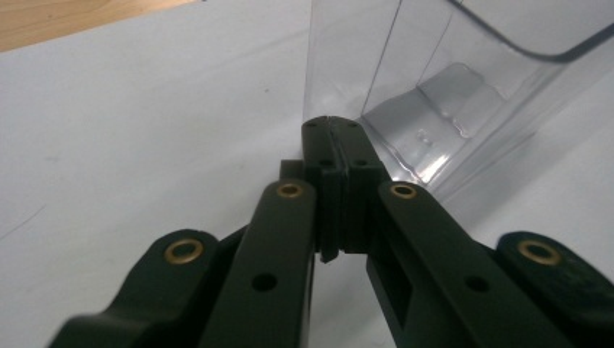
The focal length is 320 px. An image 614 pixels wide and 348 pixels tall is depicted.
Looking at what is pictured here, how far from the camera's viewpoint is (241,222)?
13.4 cm

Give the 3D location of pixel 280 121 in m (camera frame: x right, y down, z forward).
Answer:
(-0.014, -0.027, 0.162)

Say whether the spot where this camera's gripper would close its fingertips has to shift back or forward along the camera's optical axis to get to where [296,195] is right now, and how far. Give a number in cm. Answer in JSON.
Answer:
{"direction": "back", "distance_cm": 2.8}

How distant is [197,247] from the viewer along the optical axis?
65mm

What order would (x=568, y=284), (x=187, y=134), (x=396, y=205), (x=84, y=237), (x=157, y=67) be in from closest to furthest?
(x=568, y=284)
(x=396, y=205)
(x=84, y=237)
(x=187, y=134)
(x=157, y=67)

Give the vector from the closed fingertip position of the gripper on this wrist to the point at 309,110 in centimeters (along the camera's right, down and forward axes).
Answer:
(-0.4, -3.0, 6.4)

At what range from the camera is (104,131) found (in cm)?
15.1

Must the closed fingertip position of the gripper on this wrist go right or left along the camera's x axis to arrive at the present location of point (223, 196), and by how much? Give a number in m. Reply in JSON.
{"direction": "left", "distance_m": 0.042}

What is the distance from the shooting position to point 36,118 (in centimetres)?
15.1

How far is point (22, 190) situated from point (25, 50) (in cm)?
9.1

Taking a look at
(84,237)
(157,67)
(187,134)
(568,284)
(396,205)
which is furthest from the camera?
(157,67)

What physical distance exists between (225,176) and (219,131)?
0.03m

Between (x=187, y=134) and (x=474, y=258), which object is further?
(x=187, y=134)

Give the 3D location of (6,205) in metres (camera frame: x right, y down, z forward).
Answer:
(-0.124, 0.013, 0.129)

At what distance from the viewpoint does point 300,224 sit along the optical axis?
0.228 feet

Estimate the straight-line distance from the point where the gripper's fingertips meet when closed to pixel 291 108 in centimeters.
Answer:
6.8

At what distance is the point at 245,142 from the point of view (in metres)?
0.15

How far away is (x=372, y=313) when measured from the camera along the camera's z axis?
0.12m

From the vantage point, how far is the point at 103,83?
0.17 m

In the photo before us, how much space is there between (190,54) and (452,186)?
16.1cm

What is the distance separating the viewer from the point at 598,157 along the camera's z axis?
0.547 ft

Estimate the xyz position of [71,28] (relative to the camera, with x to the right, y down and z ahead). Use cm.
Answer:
(-14.0, -8.7, 18.5)

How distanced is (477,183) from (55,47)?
23.8cm

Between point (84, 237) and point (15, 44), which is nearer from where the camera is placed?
point (84, 237)

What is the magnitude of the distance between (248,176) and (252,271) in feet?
0.30

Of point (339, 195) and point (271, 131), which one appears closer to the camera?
point (339, 195)
